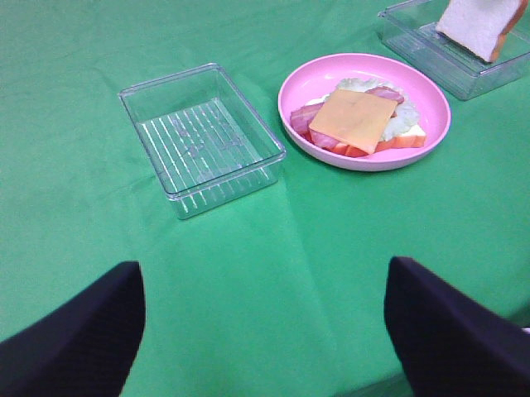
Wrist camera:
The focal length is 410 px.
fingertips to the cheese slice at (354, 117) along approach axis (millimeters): 384
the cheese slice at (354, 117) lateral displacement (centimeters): right 11.4
